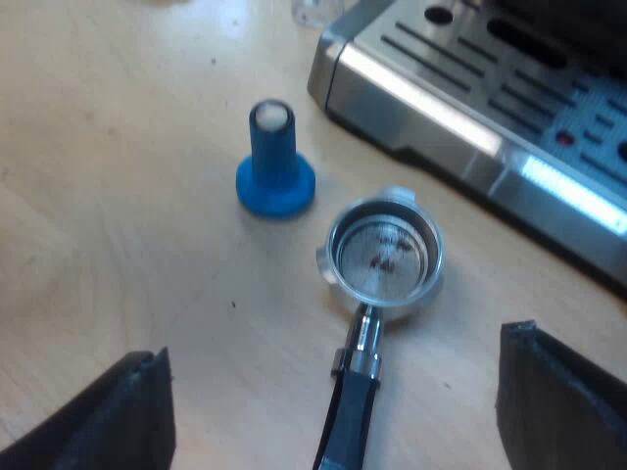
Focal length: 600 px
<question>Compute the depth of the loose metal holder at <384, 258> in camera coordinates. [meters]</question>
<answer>0.319</answer>
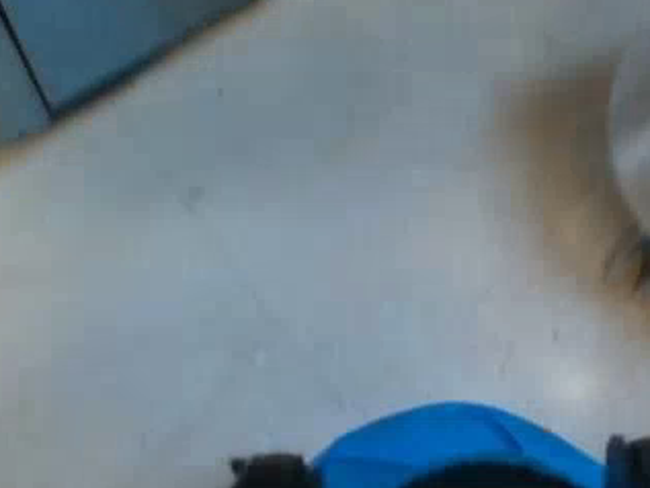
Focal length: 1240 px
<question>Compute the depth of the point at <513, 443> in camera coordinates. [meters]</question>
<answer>0.147</answer>
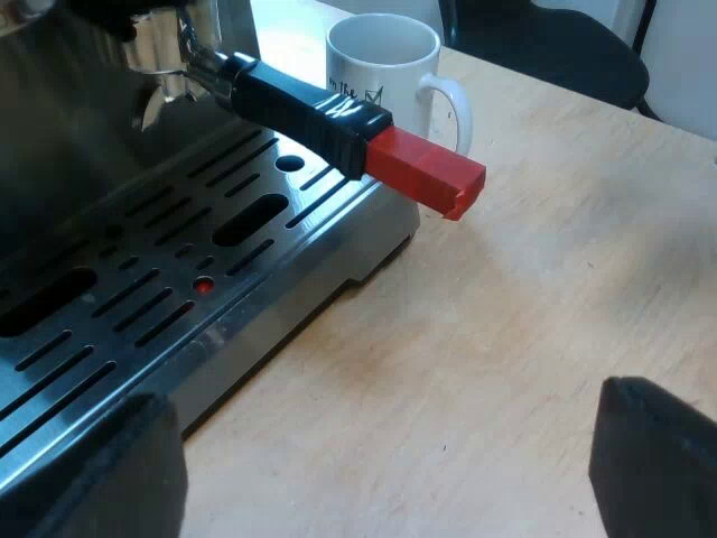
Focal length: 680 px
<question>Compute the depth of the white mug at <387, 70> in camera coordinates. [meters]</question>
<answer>0.453</answer>
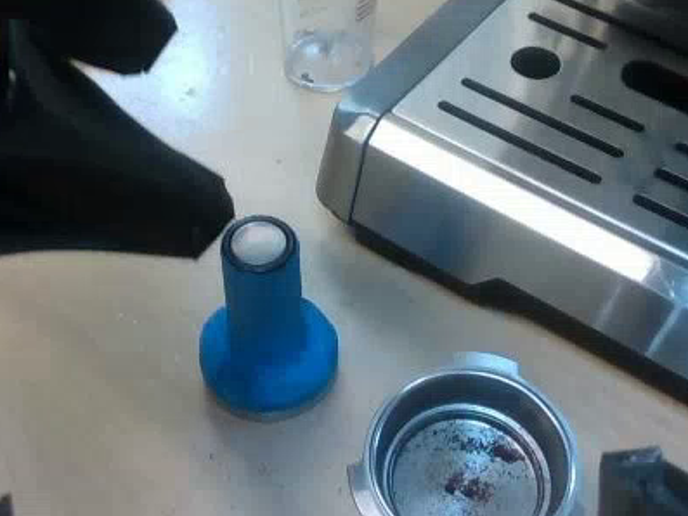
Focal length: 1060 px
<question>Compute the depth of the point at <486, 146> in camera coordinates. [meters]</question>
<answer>0.384</answer>
